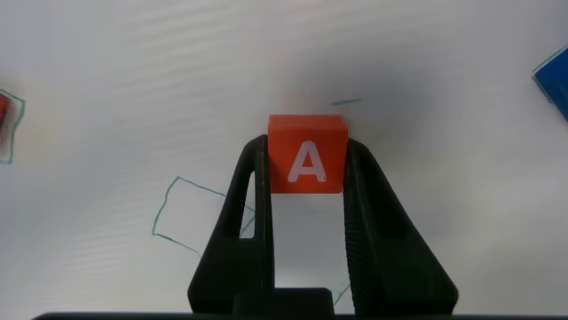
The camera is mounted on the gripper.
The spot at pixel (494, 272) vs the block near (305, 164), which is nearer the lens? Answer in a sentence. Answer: Of the spot at pixel (494, 272) and the block near (305, 164), the one in front from the camera's view is the block near (305, 164).
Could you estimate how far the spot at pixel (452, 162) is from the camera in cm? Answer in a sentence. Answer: As far as I can tell, the spot at pixel (452, 162) is 11.3 cm from the camera.
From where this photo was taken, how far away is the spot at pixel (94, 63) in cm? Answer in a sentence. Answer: The spot at pixel (94, 63) appears at a camera distance of 10.6 cm.
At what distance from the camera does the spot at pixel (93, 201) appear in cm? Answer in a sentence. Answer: The camera is separated from the spot at pixel (93, 201) by 13.4 cm.
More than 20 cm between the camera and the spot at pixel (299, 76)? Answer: no
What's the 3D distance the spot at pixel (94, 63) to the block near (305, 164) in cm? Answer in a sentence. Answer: From the spot at pixel (94, 63) to the block near (305, 164) it is 8.7 cm.
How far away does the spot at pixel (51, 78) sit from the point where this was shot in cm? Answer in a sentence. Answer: The camera sees the spot at pixel (51, 78) at a depth of 10.9 cm.
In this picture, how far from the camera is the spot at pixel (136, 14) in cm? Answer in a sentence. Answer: The camera's distance to the spot at pixel (136, 14) comes out to 9.7 cm.
